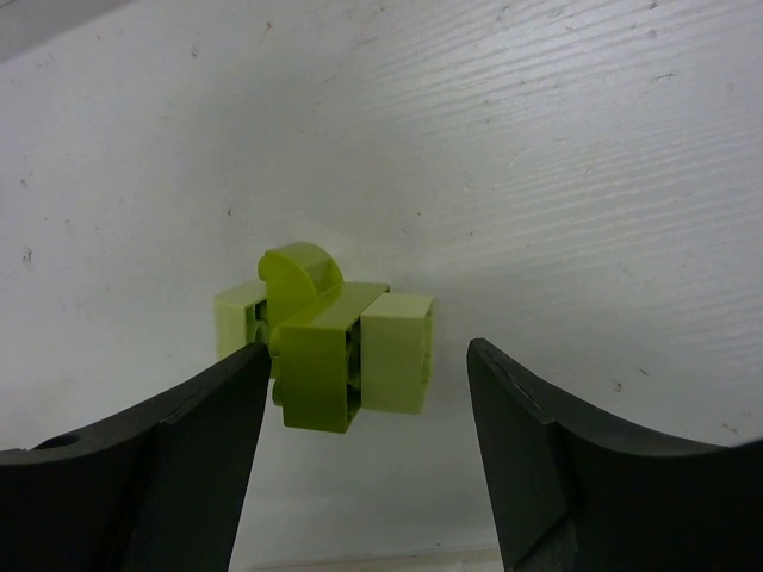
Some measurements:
- Euclidean distance to the lego @ (396, 324) from fingertips: 1.5 cm
